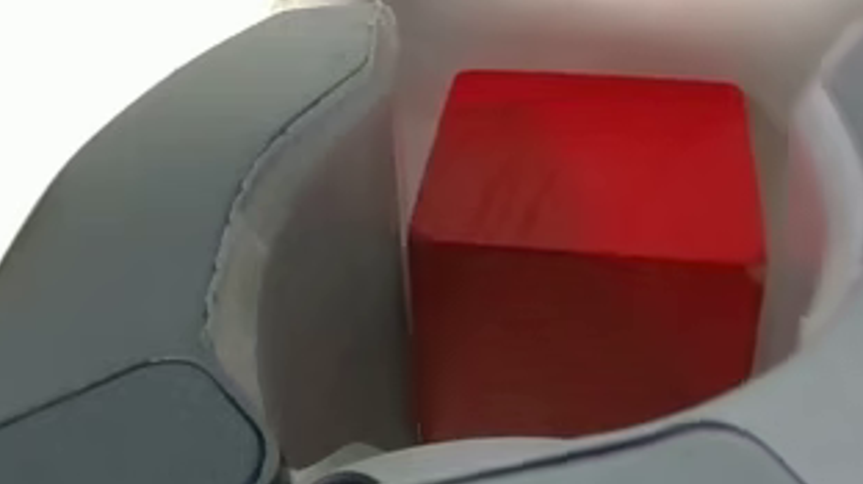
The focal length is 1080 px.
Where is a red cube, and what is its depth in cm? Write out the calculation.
Location: (590, 225)
Endpoints: (410, 255), (762, 255)
Apparent size = 762 - 410 = 352 px
Physical size ≈ 3.9 cm
Depth = focal length · physical size / apparent size = 1080 · 3.9 / 352 = 12.0 cm
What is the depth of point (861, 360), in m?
0.067
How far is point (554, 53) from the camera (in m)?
0.151
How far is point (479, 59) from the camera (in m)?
0.154
